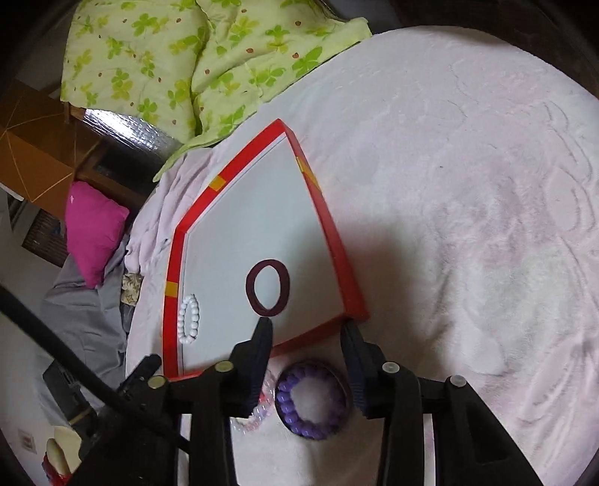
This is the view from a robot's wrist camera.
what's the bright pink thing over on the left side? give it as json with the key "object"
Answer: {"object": "pillow"}
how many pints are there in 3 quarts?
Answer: 6 pints
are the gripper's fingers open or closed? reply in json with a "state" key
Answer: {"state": "open"}
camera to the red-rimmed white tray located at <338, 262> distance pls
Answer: About 0.15 m.
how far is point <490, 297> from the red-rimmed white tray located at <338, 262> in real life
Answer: About 0.10 m.
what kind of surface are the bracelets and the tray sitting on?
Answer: a pale fabric-covered surface
